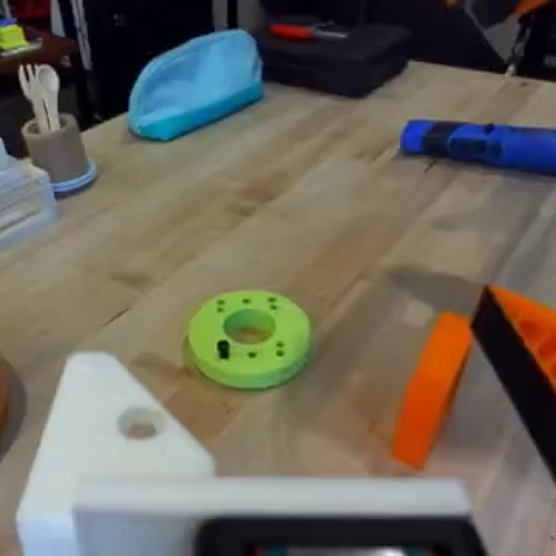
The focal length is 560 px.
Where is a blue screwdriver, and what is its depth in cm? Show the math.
Position in the image: (532, 149)
Edges: (517, 169), (520, 127)
Size in pixels = √((520 - 517)² + (169 - 127)²) = 42 px
Actual size ≈ 4.3 cm
Distance = focal length × actual size / size in pixels = 560 × 4.3 / 42 = 57.3 cm
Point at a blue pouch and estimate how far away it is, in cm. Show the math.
Position in the image: (200, 82)
Edges: (176, 49), (209, 120)
Size in pixels = √((209 - 176)² + (120 - 49)²) = 78 px
Actual size ≈ 9.6 cm
Distance = focal length × actual size / size in pixels = 560 × 9.6 / 78 = 68.9 cm
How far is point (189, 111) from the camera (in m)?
0.714
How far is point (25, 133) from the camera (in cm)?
59.2
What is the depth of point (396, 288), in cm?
45.9
